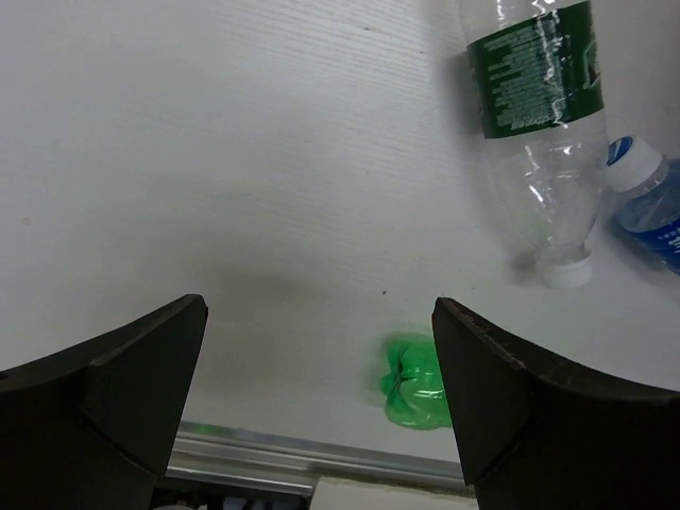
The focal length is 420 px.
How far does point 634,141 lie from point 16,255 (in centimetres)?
39.6

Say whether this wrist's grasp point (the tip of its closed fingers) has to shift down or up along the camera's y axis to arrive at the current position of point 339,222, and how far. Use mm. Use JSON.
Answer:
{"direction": "up", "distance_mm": 41}

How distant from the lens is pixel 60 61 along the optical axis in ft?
0.783

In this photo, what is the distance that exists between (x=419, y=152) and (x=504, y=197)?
0.061 meters

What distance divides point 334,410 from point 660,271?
26.9 centimetres

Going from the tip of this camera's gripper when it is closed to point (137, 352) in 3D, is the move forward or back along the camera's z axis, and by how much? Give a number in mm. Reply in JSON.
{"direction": "back", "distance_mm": 49}

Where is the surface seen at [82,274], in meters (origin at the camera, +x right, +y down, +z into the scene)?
(-0.165, 0.010, 0.274)

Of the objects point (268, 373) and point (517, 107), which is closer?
point (517, 107)

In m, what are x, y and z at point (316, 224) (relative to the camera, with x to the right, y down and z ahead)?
(-0.011, -0.023, 0.279)

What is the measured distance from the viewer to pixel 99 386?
8.5cm

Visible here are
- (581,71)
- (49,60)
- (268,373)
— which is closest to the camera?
(581,71)

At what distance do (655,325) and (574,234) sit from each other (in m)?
0.147

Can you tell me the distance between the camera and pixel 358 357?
1.015 feet

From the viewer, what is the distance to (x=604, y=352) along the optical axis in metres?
0.328

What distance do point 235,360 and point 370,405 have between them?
0.109 m

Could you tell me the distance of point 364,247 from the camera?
28.6 cm

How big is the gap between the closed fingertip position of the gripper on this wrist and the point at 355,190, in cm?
14.1

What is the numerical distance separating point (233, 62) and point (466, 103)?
148mm

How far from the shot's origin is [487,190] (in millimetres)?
283

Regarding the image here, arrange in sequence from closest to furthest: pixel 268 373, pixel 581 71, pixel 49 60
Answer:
pixel 581 71
pixel 49 60
pixel 268 373

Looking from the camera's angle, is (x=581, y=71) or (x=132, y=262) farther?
(x=132, y=262)

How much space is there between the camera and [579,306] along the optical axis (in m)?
0.314

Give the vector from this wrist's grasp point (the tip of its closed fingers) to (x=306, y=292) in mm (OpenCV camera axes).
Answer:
(-12, 7, 142)

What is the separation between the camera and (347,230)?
28.2cm

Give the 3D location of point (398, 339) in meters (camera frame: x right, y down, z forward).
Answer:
(0.049, 0.059, 0.308)

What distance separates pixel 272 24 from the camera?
0.799ft
